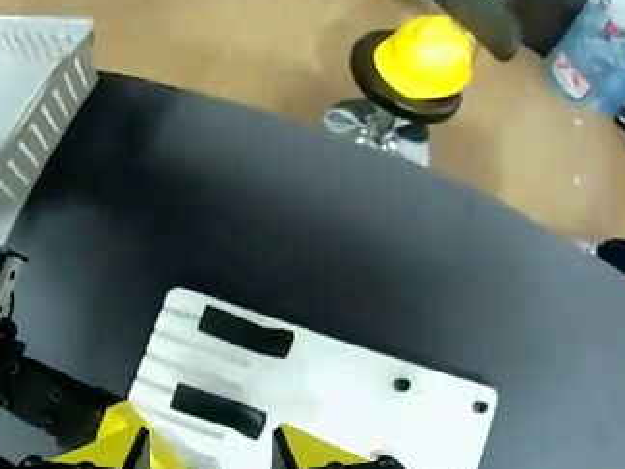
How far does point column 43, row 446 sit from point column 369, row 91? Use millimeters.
969 mm or so.

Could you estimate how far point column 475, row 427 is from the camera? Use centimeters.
Estimated at 30.6 cm.

